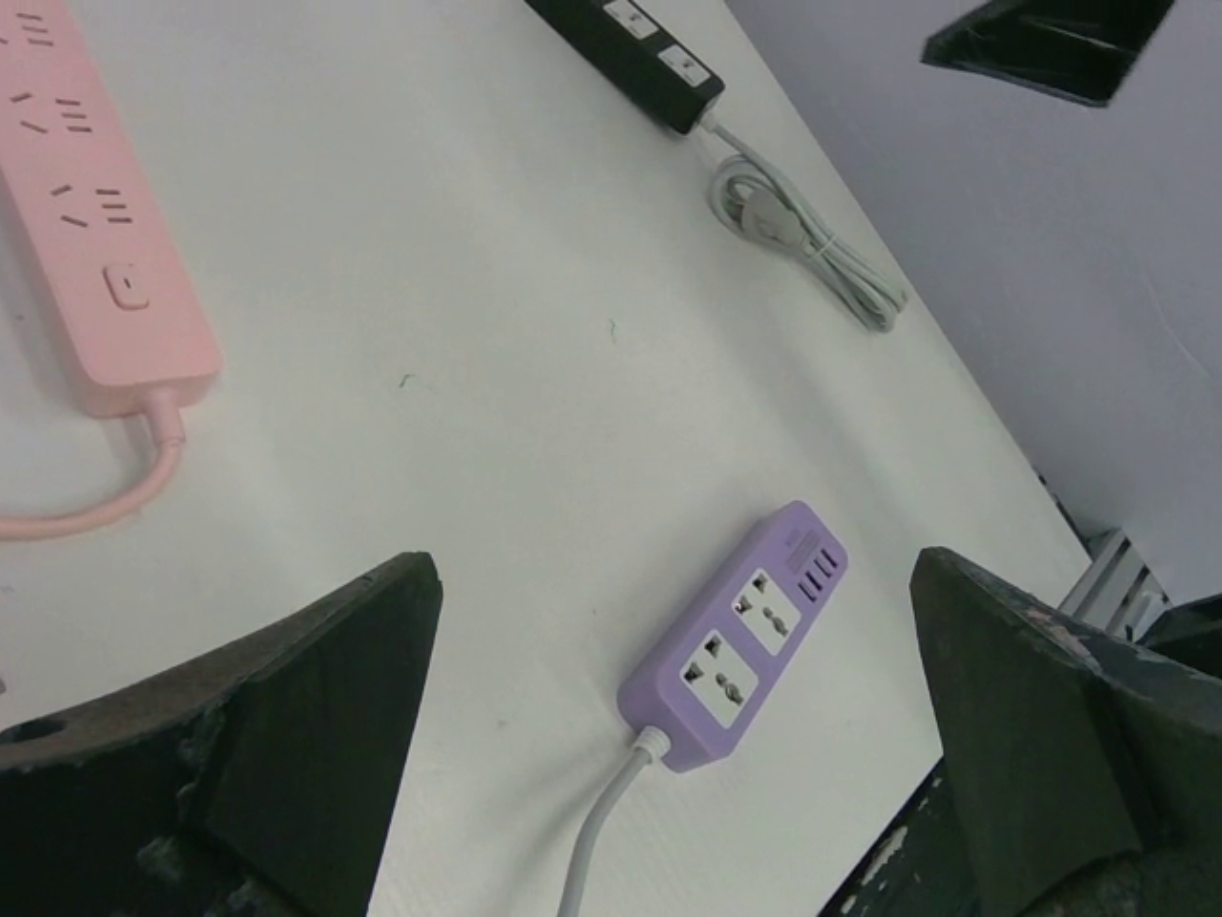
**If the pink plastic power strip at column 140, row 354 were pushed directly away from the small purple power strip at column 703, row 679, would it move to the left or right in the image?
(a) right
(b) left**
(b)

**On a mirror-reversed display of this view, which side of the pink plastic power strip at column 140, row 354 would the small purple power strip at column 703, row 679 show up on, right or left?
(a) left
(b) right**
(a)

